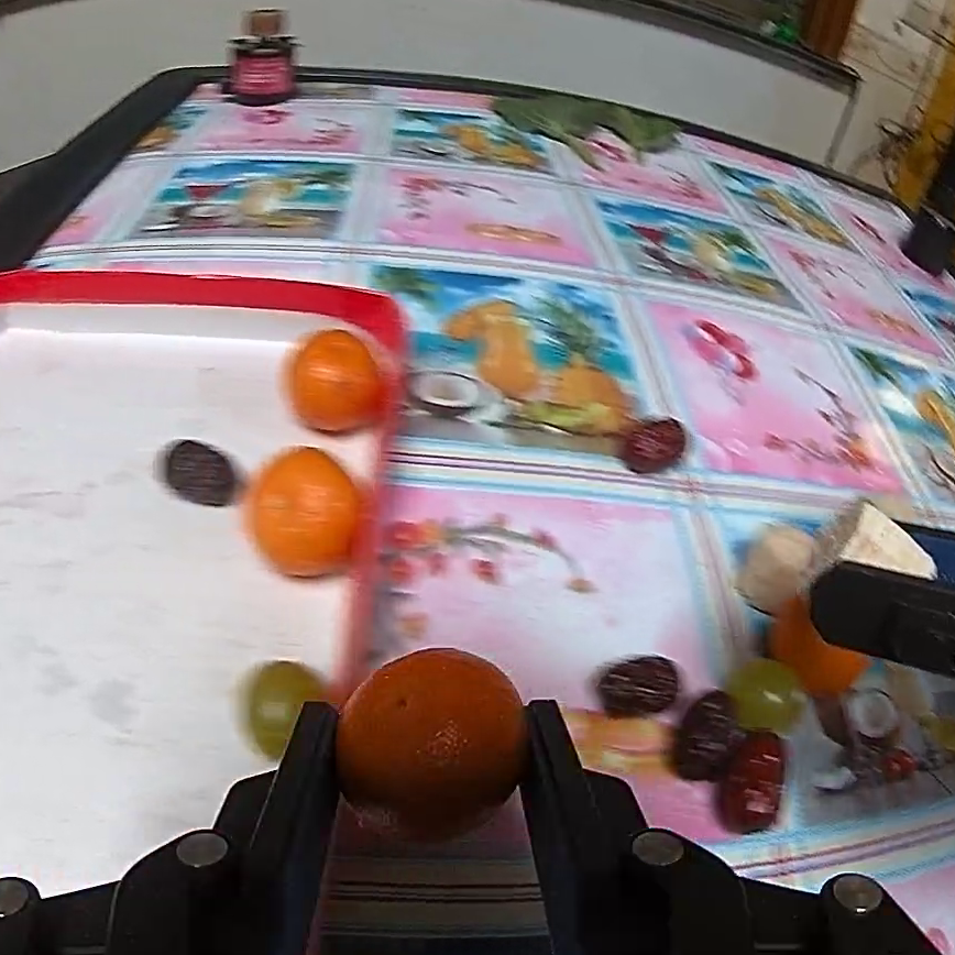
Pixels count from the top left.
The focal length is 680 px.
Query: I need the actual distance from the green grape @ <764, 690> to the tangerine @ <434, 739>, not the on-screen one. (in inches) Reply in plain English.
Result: The straight-line distance between the green grape @ <764, 690> and the tangerine @ <434, 739> is 4.9 inches.
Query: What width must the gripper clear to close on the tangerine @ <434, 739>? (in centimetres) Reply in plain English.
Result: Edge to edge, the tangerine @ <434, 739> spans 3.2 centimetres.
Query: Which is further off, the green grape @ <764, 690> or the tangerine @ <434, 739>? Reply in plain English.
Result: Between the green grape @ <764, 690> and the tangerine @ <434, 739>, the one lying at greater depth is the green grape.
